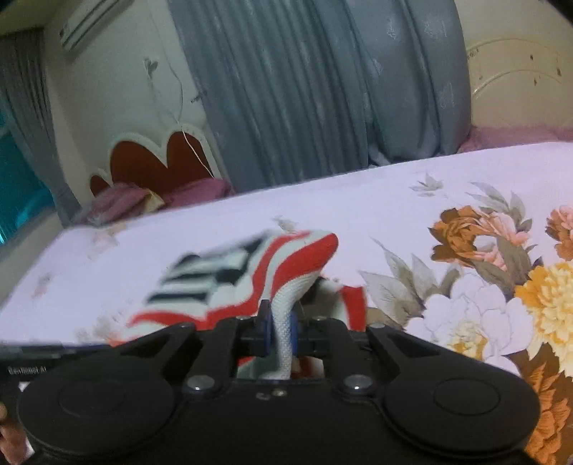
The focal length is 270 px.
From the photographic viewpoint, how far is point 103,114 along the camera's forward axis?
1.629m

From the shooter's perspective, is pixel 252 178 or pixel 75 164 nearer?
pixel 252 178

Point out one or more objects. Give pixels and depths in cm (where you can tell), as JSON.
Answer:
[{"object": "sweater", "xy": [287, 272]}, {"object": "red scalloped headboard", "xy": [158, 161], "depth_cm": 172.8}]

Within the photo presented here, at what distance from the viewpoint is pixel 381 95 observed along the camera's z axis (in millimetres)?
1130

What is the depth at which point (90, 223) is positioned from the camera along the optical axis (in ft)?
4.323

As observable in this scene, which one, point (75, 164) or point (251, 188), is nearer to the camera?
point (251, 188)

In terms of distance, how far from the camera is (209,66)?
4.192 ft

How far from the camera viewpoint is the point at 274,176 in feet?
5.117

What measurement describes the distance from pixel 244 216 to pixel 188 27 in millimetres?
1519

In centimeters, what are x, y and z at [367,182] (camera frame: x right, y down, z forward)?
(14.3, -10.4, 42.5)

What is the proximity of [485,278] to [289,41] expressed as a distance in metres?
1.438

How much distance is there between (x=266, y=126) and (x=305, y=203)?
114.3 centimetres

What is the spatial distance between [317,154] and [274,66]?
56.1cm

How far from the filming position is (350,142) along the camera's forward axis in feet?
4.439

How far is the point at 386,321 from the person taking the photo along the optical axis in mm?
216

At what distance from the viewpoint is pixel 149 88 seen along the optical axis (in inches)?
57.64

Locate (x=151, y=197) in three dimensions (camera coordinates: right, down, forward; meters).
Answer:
(-0.896, -0.317, 1.628)
